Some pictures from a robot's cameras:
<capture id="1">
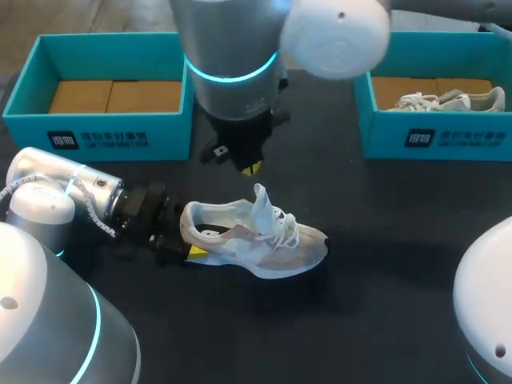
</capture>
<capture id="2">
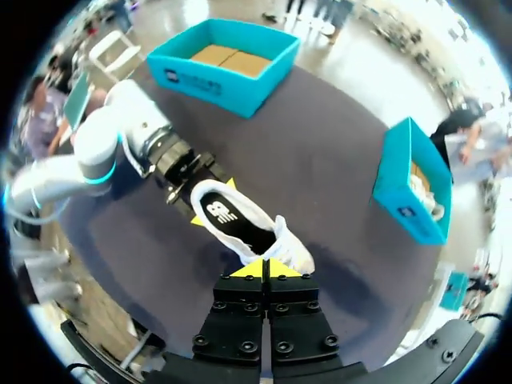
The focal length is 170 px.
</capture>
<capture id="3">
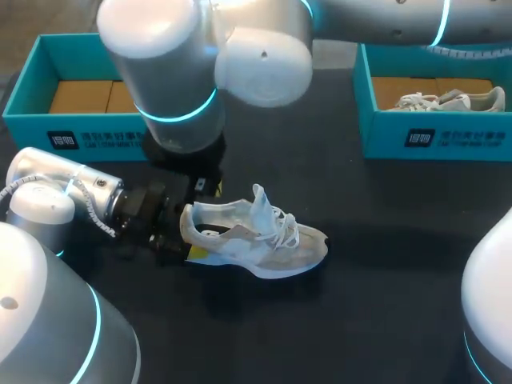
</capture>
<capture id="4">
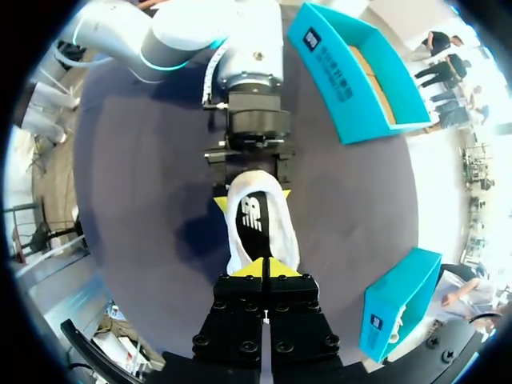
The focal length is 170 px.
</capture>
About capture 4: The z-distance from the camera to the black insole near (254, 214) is 26 centimetres.
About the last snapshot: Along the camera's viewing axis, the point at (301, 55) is 31 centimetres out.
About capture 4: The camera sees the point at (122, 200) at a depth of 24 centimetres.
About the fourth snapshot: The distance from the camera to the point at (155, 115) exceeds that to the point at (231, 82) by 7 centimetres.
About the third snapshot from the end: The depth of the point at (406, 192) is 31 centimetres.
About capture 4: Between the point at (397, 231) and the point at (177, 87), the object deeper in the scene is the point at (397, 231).
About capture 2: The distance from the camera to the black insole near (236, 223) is 33 centimetres.
